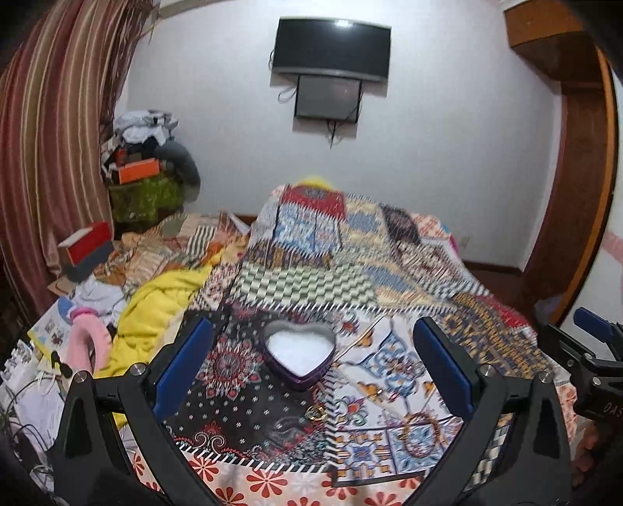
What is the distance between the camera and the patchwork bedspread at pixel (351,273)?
47.6 centimetres

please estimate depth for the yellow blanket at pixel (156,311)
39.1 centimetres

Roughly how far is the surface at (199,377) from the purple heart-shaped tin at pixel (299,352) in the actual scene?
14.6 centimetres

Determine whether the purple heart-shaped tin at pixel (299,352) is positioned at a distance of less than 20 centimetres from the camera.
no

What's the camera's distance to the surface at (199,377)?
26.8 centimetres

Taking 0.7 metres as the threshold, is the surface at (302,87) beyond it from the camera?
yes

